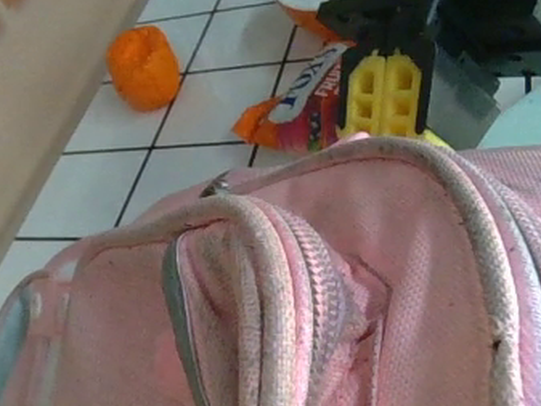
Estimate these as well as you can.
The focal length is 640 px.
Determine whether the snack wrapper seen at (292, 116) or the student bag seen at (406, 300) is closer to the camera.
(A) the student bag
(B) the snack wrapper
(A) the student bag

Between the spot at pixel (315, 145) and the spot at pixel (423, 137), what's closest to the camera?
(A) the spot at pixel (315, 145)
(B) the spot at pixel (423, 137)
(B) the spot at pixel (423, 137)

If I drew a straight line from the student bag seen at (406, 300) to the snack wrapper seen at (292, 116), how long would it be?
(A) 22.3 inches
(B) 15.0 inches
(B) 15.0 inches

Which is nearer to us in this shot, the spot at pixel (378, 100) or the spot at pixel (272, 16)?
(A) the spot at pixel (272, 16)
(B) the spot at pixel (378, 100)
(B) the spot at pixel (378, 100)

Let me know the depth of the spot at pixel (252, 82).
(A) 43.2 inches
(B) 22.5 inches
(C) 11.8 inches
(B) 22.5 inches

